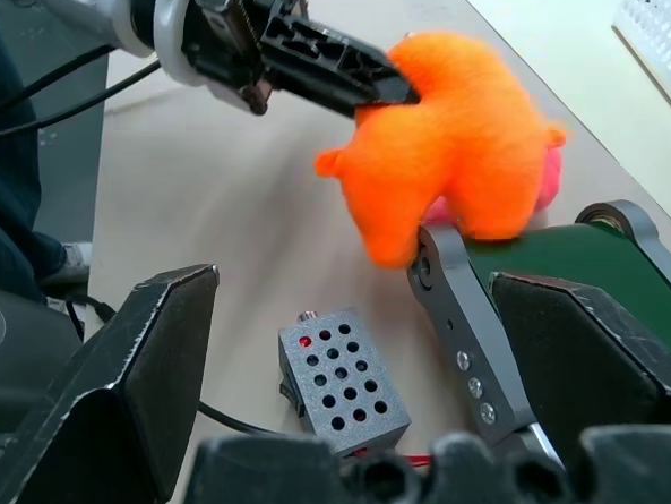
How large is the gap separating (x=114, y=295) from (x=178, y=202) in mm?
75

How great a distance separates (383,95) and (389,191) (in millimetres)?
44

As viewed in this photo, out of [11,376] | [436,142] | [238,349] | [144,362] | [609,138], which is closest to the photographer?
[144,362]

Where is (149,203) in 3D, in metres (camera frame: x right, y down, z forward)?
(-0.120, -0.031, 0.285)

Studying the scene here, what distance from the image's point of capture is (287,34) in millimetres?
190

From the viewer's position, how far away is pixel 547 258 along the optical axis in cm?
20.1

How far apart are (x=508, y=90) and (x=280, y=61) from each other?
0.096m

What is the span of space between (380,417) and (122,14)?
0.695ft

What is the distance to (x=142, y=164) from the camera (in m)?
0.307

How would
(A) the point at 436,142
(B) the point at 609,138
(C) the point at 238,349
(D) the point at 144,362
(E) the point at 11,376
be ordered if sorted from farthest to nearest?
(B) the point at 609,138
(E) the point at 11,376
(C) the point at 238,349
(A) the point at 436,142
(D) the point at 144,362

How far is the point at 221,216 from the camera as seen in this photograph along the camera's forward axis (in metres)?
0.282

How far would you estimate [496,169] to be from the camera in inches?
7.19

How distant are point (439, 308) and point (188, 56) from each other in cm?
15.6

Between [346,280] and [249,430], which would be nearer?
[249,430]

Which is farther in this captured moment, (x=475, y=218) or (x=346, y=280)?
(x=346, y=280)

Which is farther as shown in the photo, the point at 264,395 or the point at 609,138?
the point at 609,138

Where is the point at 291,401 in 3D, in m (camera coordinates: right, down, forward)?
(-0.020, 0.068, 0.202)

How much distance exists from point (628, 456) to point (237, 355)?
7.66 inches

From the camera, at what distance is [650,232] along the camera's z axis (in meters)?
0.216

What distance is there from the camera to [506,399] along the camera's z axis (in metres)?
0.160

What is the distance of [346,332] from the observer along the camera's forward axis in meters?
0.215

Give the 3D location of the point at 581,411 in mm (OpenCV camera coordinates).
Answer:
(40, 26, 73)

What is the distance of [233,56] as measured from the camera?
18.9cm
